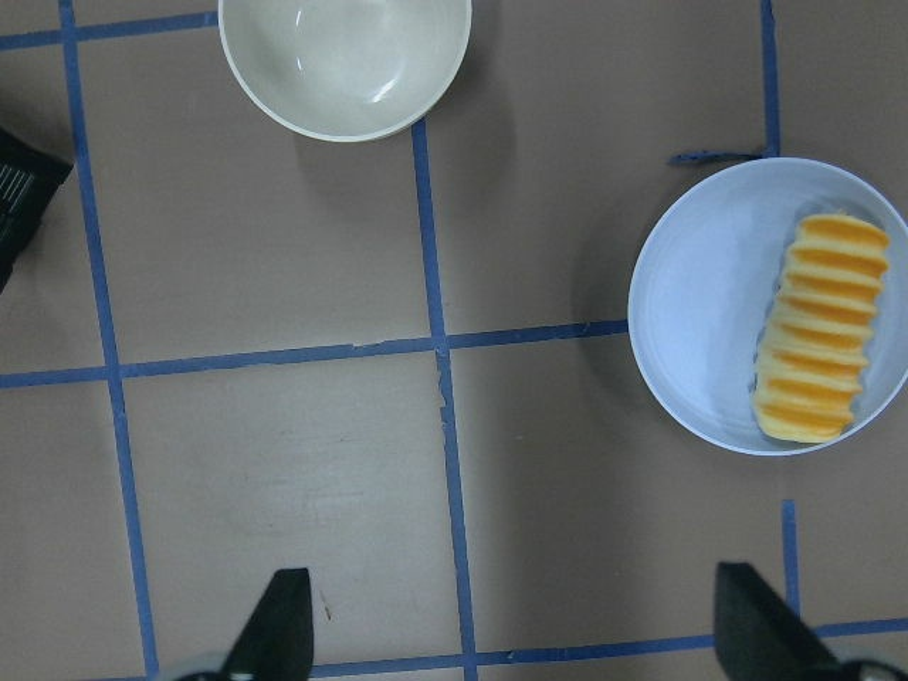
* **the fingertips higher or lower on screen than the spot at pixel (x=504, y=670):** higher
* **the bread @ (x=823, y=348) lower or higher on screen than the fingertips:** higher
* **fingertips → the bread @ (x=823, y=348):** 36 centimeters
